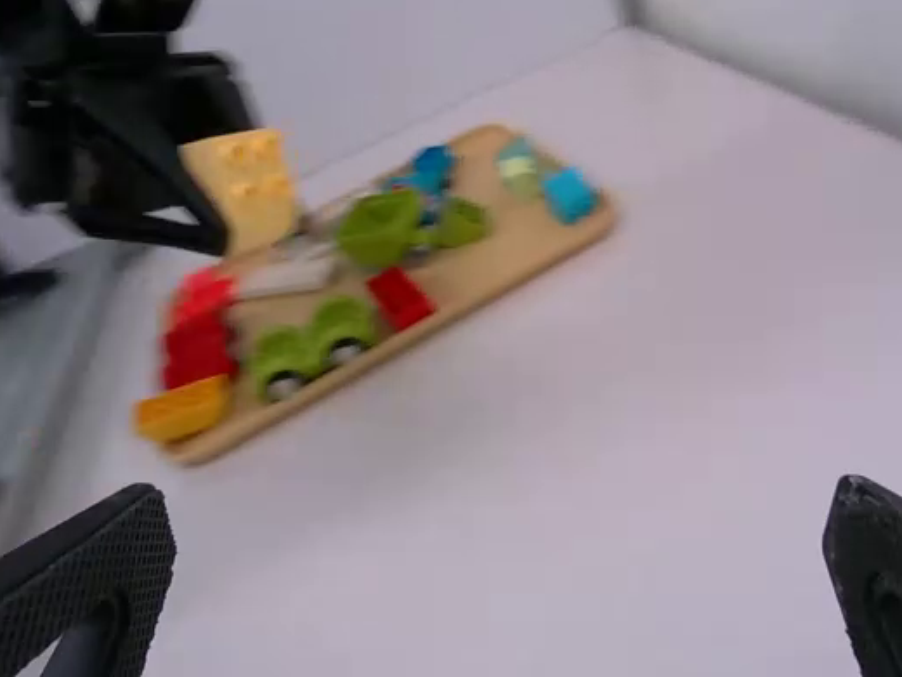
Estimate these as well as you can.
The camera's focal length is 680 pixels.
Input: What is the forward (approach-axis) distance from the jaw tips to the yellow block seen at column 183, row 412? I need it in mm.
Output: 303
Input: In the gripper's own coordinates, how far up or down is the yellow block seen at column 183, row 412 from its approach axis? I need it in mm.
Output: 218 down
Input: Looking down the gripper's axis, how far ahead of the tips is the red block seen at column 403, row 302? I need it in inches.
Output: 14.1
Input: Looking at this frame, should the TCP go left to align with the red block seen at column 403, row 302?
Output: Yes
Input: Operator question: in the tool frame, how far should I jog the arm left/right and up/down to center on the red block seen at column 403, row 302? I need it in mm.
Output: 65 left, 163 down
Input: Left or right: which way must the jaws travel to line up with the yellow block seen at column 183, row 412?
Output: left
